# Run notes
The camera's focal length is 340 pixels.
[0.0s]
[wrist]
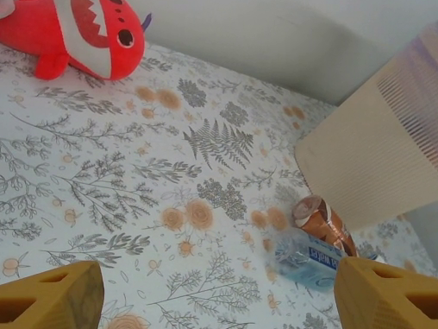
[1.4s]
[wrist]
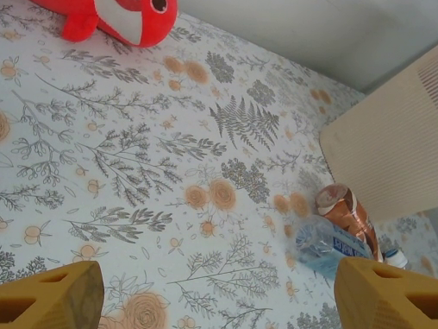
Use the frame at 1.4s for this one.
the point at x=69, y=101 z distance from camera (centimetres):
35
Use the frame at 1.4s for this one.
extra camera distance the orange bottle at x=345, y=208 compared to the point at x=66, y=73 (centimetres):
12
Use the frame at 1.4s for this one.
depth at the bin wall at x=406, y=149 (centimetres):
51
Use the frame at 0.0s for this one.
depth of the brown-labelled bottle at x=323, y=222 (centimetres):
51
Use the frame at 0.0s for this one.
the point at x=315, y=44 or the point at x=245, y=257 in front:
point at x=245, y=257
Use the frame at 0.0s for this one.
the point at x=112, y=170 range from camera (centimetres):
40
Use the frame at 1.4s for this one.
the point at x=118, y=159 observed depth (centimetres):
36
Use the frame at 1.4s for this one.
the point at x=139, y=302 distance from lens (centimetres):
31
